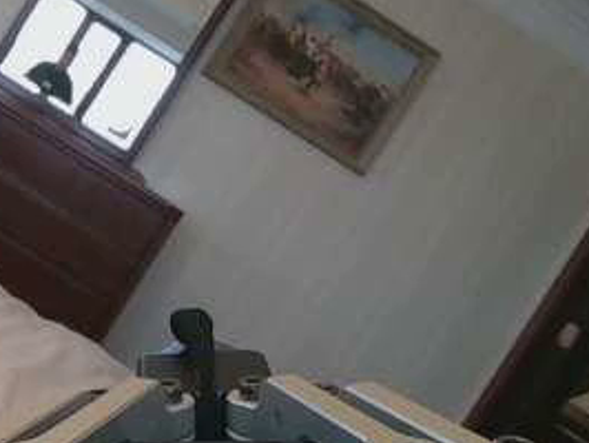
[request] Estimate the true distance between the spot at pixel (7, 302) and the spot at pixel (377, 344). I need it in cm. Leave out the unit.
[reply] 245
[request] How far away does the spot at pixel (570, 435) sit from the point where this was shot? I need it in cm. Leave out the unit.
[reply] 367
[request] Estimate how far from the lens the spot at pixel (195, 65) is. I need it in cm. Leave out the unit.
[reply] 345
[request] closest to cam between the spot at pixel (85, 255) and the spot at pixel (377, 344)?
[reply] spot at pixel (85, 255)
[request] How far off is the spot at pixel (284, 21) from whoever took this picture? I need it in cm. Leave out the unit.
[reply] 351
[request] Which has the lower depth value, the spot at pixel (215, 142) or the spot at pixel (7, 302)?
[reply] spot at pixel (7, 302)
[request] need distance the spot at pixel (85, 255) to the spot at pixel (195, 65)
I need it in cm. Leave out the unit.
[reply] 94
